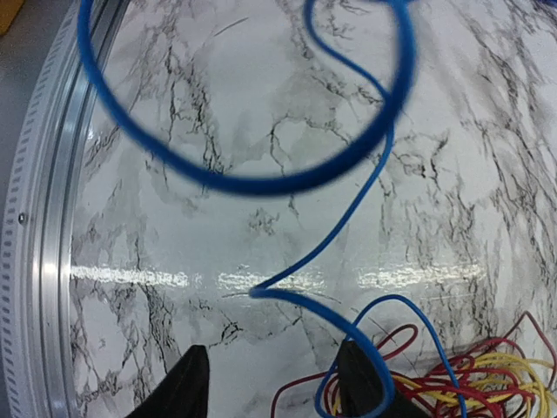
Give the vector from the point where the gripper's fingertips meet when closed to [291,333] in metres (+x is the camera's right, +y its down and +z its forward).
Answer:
(0.009, 0.012, 0.047)

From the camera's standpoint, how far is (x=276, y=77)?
17.5cm

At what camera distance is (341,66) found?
0.17m

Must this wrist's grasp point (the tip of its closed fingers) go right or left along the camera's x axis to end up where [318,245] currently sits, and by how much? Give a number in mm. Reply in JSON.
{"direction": "right", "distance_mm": 23}

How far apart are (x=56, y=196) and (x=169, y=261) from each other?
0.13 meters

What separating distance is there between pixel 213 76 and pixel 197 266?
0.405 ft

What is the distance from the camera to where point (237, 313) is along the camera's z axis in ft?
0.49

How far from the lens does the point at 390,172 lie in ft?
0.48

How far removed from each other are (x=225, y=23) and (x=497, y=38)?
0.20m

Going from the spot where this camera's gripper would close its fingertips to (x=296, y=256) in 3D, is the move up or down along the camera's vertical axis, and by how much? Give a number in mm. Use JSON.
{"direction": "up", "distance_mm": 27}

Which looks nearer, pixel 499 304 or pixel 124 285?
pixel 499 304

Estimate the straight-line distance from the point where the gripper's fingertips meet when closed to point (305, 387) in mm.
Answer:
58

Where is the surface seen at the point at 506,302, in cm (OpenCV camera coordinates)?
(12.3, 5.0, 11.8)

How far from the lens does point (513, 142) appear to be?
0.439 feet

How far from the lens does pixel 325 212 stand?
0.15 metres

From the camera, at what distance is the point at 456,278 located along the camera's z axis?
5.06 inches

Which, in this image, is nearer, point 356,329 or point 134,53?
point 356,329

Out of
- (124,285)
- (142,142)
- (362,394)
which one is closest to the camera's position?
(362,394)

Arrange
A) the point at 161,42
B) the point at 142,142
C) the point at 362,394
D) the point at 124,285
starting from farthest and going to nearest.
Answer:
the point at 161,42 > the point at 142,142 > the point at 124,285 > the point at 362,394

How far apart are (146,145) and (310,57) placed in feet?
0.40

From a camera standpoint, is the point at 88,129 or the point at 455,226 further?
the point at 88,129

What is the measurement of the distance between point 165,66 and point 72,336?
0.21 metres

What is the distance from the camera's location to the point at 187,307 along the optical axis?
0.511 ft

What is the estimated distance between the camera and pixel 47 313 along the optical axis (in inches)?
7.17

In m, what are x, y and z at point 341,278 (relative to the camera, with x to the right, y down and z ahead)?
(0.034, 0.035, 0.142)

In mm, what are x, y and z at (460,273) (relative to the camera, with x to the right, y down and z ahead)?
(95, 33, 128)

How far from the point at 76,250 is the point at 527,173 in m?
0.30
